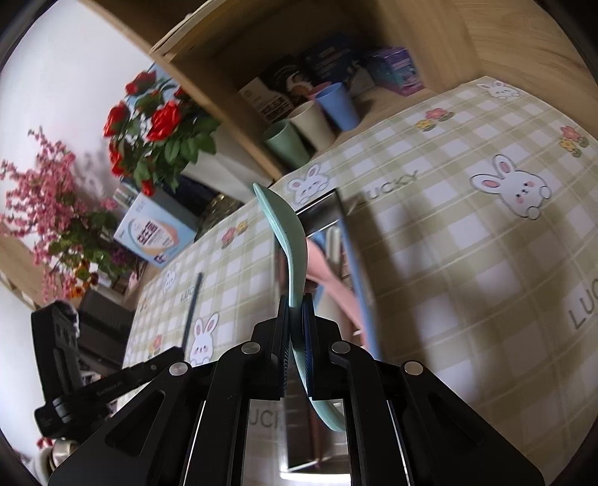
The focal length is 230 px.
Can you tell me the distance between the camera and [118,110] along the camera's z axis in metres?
0.265

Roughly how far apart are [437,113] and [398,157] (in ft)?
0.442

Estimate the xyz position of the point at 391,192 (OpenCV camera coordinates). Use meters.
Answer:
(0.120, -0.070, 0.264)

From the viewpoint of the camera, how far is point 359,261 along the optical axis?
192 millimetres

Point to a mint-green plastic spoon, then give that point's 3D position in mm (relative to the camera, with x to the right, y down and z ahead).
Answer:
(288, 239), at (-3, -5, 114)

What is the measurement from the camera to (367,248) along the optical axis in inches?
9.60

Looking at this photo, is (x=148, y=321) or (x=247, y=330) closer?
(x=247, y=330)

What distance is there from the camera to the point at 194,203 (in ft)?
2.425

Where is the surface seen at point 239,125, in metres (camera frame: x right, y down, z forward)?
(-0.106, -0.235, 0.391)

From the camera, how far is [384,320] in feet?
0.616

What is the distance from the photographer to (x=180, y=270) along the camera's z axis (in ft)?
1.821

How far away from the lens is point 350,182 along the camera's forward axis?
32.7cm

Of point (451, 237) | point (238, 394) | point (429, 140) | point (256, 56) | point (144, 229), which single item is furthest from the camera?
point (144, 229)

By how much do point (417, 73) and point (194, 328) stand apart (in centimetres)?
71.5

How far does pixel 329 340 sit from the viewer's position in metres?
0.085

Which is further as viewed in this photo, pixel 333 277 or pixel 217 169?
pixel 217 169

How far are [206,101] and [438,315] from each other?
456 mm

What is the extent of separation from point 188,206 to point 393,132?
2.127 feet
